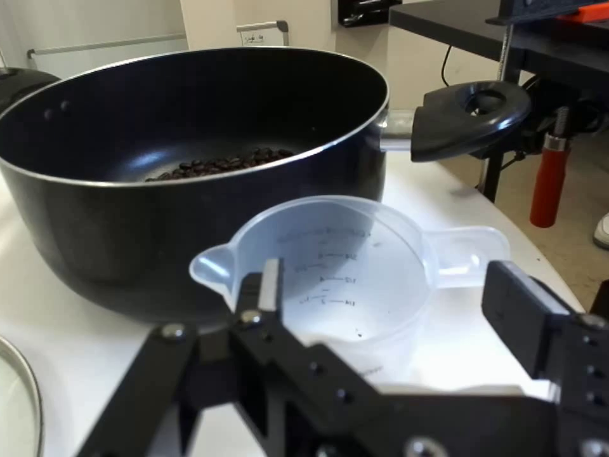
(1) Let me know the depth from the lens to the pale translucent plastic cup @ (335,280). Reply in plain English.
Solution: The pale translucent plastic cup @ (335,280) appears at a camera distance of 21.7 cm.
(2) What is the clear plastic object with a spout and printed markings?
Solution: It is a measuring cup.
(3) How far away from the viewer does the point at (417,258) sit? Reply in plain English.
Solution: The image puts the point at (417,258) at a depth of 19.3 cm.
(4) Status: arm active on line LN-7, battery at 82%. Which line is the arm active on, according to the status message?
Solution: The arm is active on line LN-7.
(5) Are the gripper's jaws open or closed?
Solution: Open
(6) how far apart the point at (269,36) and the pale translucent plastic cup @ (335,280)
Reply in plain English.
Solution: The vector from the point at (269,36) to the pale translucent plastic cup @ (335,280) has a length of 164.3 cm.
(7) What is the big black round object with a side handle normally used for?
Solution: Cooking food
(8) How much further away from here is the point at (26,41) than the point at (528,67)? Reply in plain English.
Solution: The point at (26,41) is farther from the camera than the point at (528,67) by 125.6 cm.
